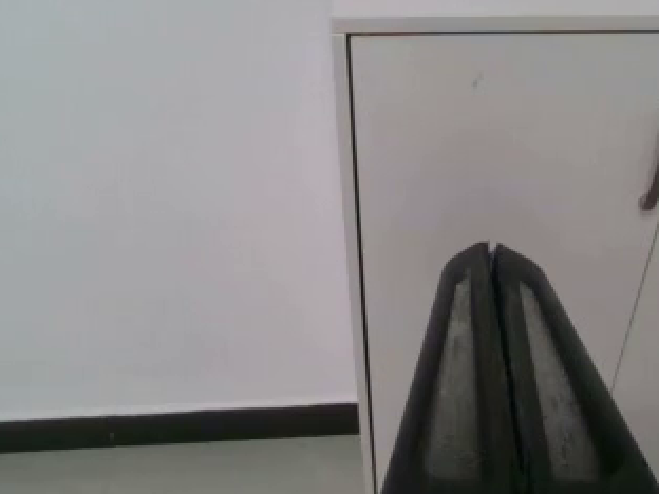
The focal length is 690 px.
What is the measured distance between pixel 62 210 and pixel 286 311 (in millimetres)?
276

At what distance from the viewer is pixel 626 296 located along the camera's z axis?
536 millimetres

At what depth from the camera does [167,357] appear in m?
0.940

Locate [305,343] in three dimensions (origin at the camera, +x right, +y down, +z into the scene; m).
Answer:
(-0.029, 0.128, 0.921)

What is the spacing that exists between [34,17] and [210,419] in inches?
22.10

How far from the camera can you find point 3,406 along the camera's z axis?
1.000m

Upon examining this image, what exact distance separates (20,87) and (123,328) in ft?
1.045

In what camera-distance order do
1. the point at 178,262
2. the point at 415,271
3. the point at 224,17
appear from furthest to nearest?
the point at 178,262 → the point at 224,17 → the point at 415,271

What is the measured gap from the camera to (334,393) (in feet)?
3.221

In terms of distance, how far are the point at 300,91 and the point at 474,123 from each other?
30.5 cm

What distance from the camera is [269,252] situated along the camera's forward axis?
829mm

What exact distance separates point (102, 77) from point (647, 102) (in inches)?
20.05

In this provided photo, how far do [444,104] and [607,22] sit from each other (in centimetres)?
10.8

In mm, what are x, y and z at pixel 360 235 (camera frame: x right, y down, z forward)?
(23, -8, 486)

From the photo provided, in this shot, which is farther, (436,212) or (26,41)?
(26,41)

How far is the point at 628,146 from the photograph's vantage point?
45.0cm

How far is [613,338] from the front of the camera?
56.5 centimetres

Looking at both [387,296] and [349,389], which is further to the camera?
[349,389]

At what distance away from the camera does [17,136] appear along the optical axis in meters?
0.753

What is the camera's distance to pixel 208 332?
91.0 centimetres

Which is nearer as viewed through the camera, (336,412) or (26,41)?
(26,41)

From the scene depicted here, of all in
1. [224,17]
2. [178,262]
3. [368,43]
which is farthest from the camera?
[178,262]

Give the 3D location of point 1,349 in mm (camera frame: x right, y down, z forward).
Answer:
(-411, 133, 937)
